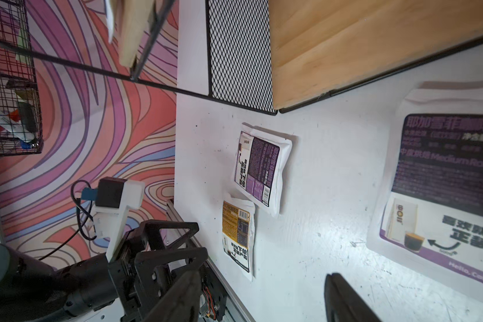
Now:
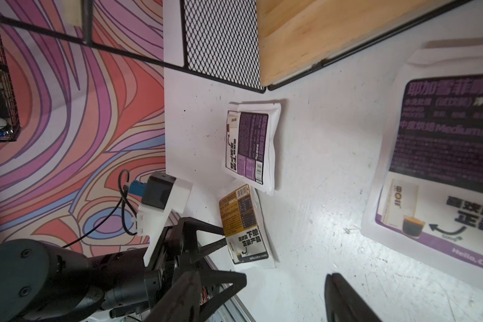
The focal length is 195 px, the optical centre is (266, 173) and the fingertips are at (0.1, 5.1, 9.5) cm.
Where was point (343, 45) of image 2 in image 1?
[349, 80]
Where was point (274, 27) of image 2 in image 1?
[286, 59]
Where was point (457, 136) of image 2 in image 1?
[449, 164]
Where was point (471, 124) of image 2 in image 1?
[460, 154]
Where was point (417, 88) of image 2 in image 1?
[414, 121]
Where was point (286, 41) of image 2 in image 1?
[298, 73]
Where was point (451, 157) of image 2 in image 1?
[445, 181]
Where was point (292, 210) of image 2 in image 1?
[300, 223]
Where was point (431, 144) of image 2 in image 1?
[427, 170]
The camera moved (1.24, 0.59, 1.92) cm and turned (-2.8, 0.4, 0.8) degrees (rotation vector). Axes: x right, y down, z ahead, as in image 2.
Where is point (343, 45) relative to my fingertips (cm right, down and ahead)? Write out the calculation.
Same point in image 1: (349, 80)
Lens distortion: small
Corrected for the turn = (349, 80) rotated by (2.8, -0.4, -0.8) degrees = (348, 67)
Parallax in y = 67 − 45 = 22 px
Pixels from centre = 67 − 173 = -106 px
Depth = (focal length × move down − pixels from centre × move ahead) / parallax = (195 × 0.59 − (-106) × 1.92) / 22 = (115.05 − (-203.52)) / 22 = 318.57 / 22 = 14.5 cm
Right of the camera ≈ 5.7 cm
Down from the camera ≈ -8.9 cm
From the fingertips = (right, down, depth) − fingertips = (5.7, -8.9, 14.5) − (0.1, 5.1, 9.5) = (5.6, -14.0, 5.0) cm
Between the fingers? no
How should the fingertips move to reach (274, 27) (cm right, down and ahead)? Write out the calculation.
Same point in image 1: (286, 59)
Lens distortion: small, but non-square pixels can throw off triangulation
Depth ≈ 19.9 cm
Right of the camera ≈ 0.8 cm
Down from the camera ≈ -13.9 cm
From the fingertips = (right, down, depth) − fingertips = (0.8, -13.9, 19.9) − (0.1, 5.1, 9.5) = (0.7, -19.0, 10.4) cm
Between the fingers? no
